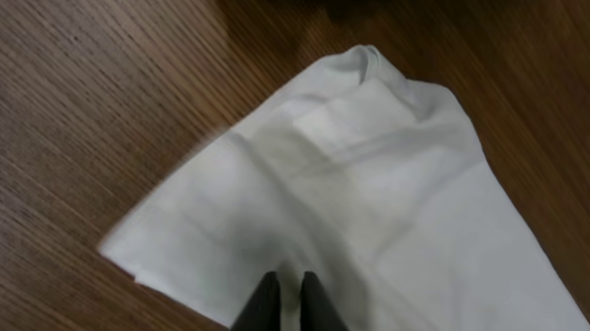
So how far is the surface at <34, 166> from the surface at <187, 138>?
=> 5.9 cm
Compute the depth of the surface at <23, 318> in camera coordinates.
=> 12.7 cm
I need to know if the surface at <434, 216> is closer than 42 cm to the camera.
=> yes
What's the depth of the surface at <34, 166> in this frame?
=> 12.5 cm
Which has the lower depth value, the surface at <187, 138> or the surface at <399, 50>?
=> the surface at <187, 138>
If you stretched a string from the surface at <399, 50> straight to the surface at <434, 216>, how long would it be?
=> 8.9 cm
Quick one: depth of the surface at <123, 261>?
=> 13.7 cm
